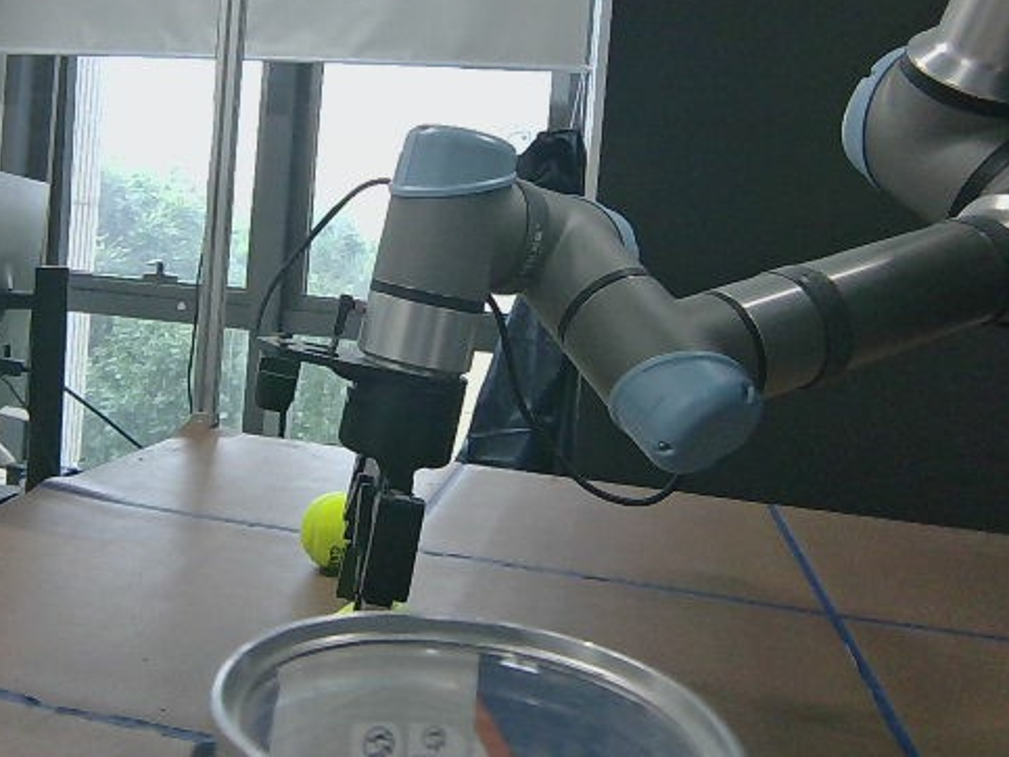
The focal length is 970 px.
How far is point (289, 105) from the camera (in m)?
2.842
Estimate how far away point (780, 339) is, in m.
0.578
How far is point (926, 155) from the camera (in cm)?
74.8
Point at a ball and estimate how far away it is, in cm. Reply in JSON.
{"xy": [324, 515], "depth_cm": 85.7}
